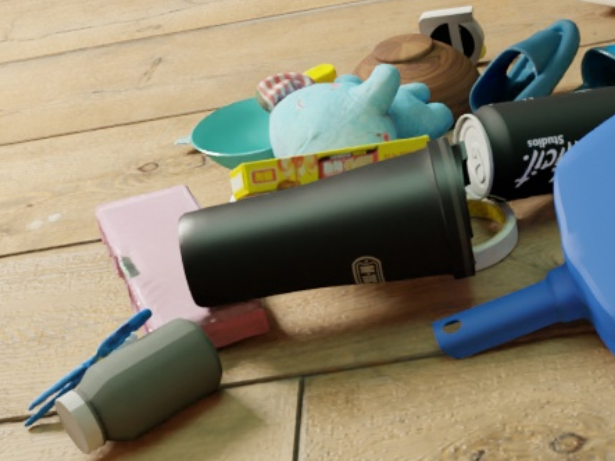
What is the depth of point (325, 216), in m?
0.894
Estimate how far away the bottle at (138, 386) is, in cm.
89.1
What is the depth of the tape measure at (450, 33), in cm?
132.4
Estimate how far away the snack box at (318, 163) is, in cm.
101.6
